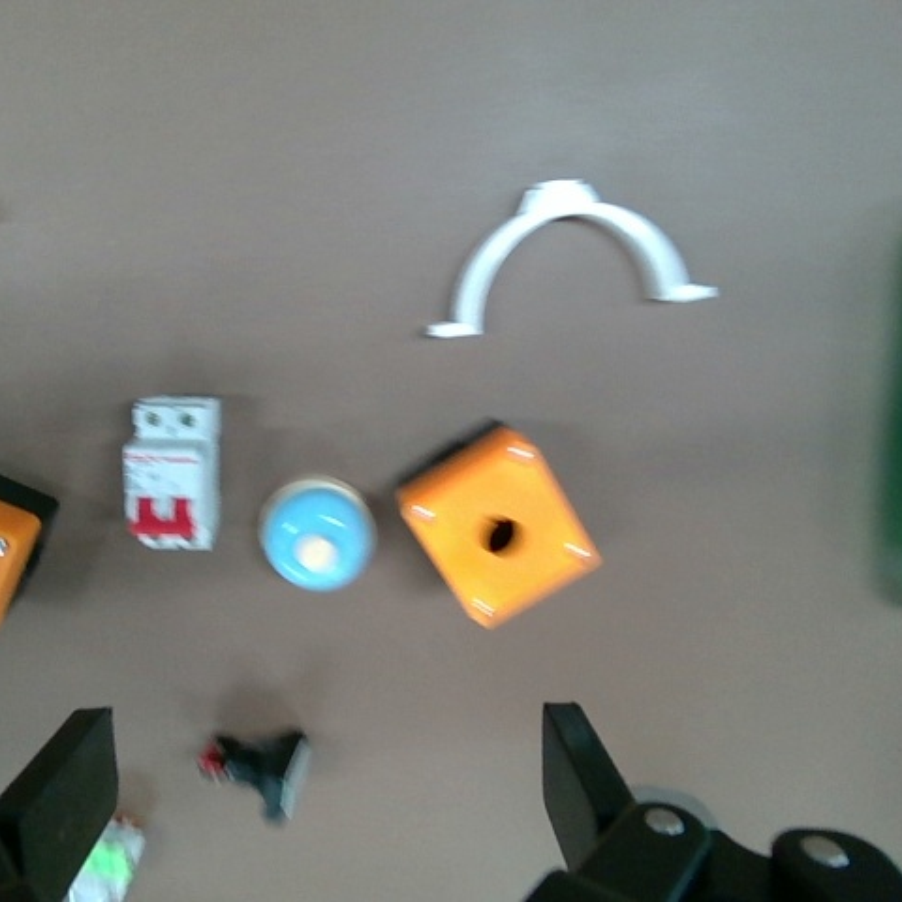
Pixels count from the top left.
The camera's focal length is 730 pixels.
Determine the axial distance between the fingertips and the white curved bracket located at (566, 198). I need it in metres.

0.238

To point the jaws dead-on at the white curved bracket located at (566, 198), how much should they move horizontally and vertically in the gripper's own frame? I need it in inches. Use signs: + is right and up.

(4.5, 6.6)

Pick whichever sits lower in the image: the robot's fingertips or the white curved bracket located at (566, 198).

the robot's fingertips

